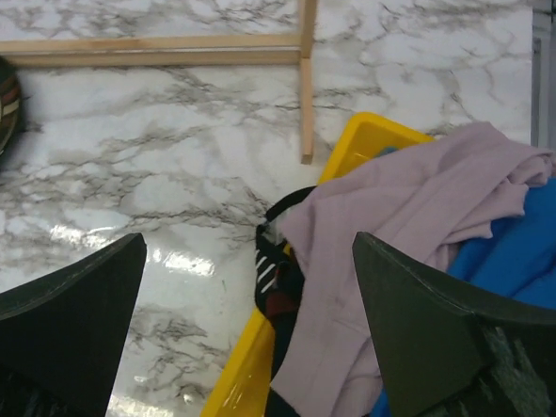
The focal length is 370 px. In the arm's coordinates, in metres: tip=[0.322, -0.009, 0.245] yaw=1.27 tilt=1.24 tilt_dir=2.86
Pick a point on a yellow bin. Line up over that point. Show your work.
Yellow bin: pixel (239, 393)
Where the gripper would land: (265, 288)
Offset right in the picture ~ -0.026 m
Offset up in the picture ~ -0.084 m
Picture right, in the arm's axes = (cos(yaw), sin(yaw)) = (cos(1.27), sin(1.27)) = (0.296, 0.955)
Picture up, in the arm's axes = (-sin(yaw), cos(yaw)) = (-0.955, 0.296)
Move = offset right * picture right + offset up * picture up = -0.026 * (0.296, 0.955) + (-0.084) * (-0.955, 0.296) = (0.073, -0.050) m
Goal = tip + move = (0.322, -0.009) + (0.073, -0.050) = (0.395, -0.059) m
Length of the move = sqrt(0.073**2 + (-0.050)**2) = 0.088 m
Lined up already (within 0.02 m)? 0.088 >= 0.02, so no
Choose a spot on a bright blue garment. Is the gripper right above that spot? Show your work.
Bright blue garment: pixel (516, 264)
Where the gripper would land: (265, 288)
Offset right in the picture ~ 0.158 m
Offset up in the picture ~ 0.004 m
Picture right, in the arm's axes = (cos(yaw), sin(yaw)) = (cos(1.27), sin(1.27)) = (0.296, 0.955)
Picture up, in the arm's axes = (-sin(yaw), cos(yaw)) = (-0.955, 0.296)
Move = offset right * picture right + offset up * picture up = 0.158 * (0.296, 0.955) + 0.004 * (-0.955, 0.296) = (0.043, 0.152) m
Goal = tip + move = (0.322, -0.009) + (0.043, 0.152) = (0.365, 0.143) m
Length of the move = sqrt(0.043**2 + 0.152**2) = 0.158 m
Lined up (within 0.02 m)? 0.158 >= 0.02, so no
